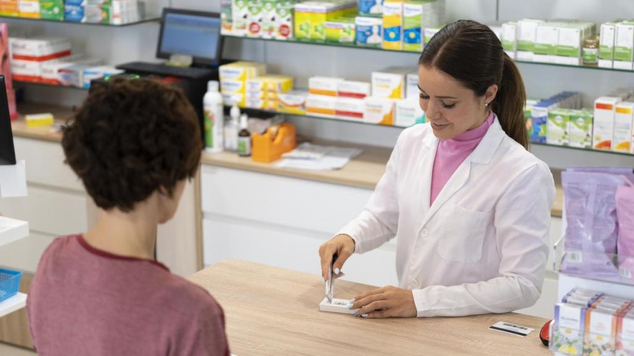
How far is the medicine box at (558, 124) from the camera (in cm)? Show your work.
Edge pixels: (559, 108), (556, 145)
Physical size: about 14.7 cm
Size in pixels = sqrt((559 - 556)^2 + (145 - 108)^2) = 37 px
Focal length: about 860 px
Distance = focal length * physical size / size in pixels = 860 * 14.7 / 37 = 341.7 cm
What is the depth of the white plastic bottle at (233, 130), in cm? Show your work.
Edge pixels: (234, 103), (229, 151)
Physical size: about 22.6 cm
Size in pixels = sqrt((234 - 229)^2 + (151 - 103)^2) = 48 px
Distance = focal length * physical size / size in pixels = 860 * 22.6 / 48 = 404.9 cm
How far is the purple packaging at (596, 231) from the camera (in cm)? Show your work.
Edge pixels: (598, 167), (598, 277)
Physical size: about 19.8 cm
Size in pixels = 277 - 167 = 110 px
Distance = focal length * physical size / size in pixels = 860 * 19.8 / 110 = 154.8 cm
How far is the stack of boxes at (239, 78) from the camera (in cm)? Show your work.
Edge pixels: (218, 73), (266, 73)
Physical size: about 22.2 cm
Size in pixels = 266 - 218 = 48 px
Distance = focal length * physical size / size in pixels = 860 * 22.2 / 48 = 397.8 cm
